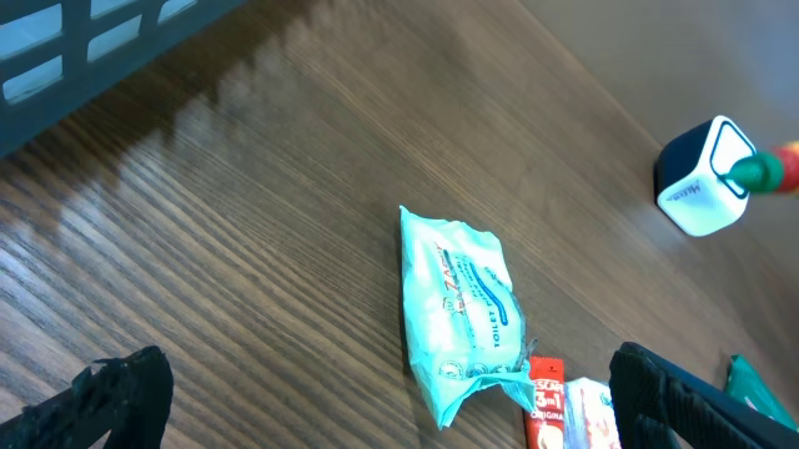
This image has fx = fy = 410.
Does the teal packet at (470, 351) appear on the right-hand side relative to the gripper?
Yes.
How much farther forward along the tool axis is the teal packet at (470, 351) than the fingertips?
82 mm.
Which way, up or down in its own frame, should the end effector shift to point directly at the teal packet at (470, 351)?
Down.
